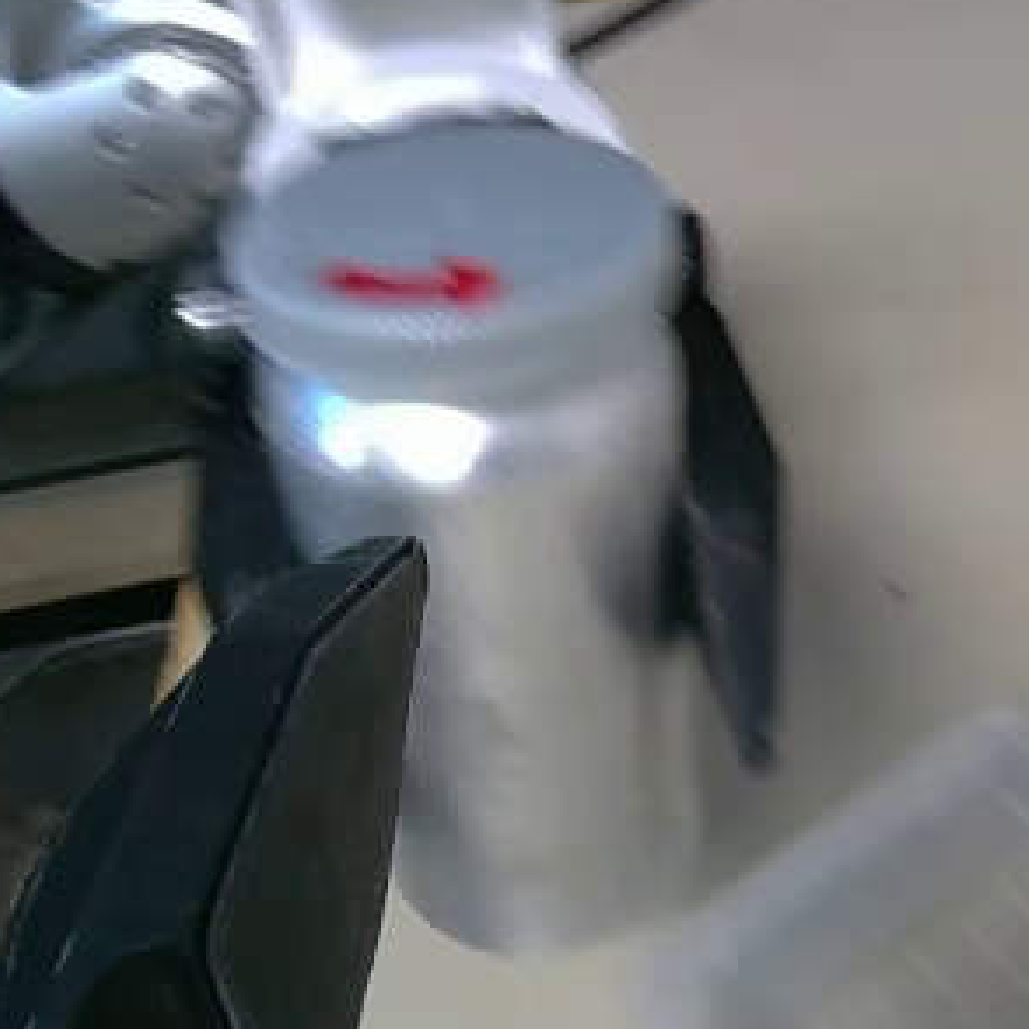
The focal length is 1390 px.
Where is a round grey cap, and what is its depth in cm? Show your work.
Position in the image: (463, 295)
Edges: (233, 274), (676, 237)
Size in the image = √((676 − 233)² + (274 − 237)²) = 445 px
Physical size ≈ 5.3 cm
Distance from the camera = focal length × physical size / size in the image = 1390 × 5.3 / 445 = 16.6 cm
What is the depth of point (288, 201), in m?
0.178
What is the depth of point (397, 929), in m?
0.304
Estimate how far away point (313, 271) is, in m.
0.164
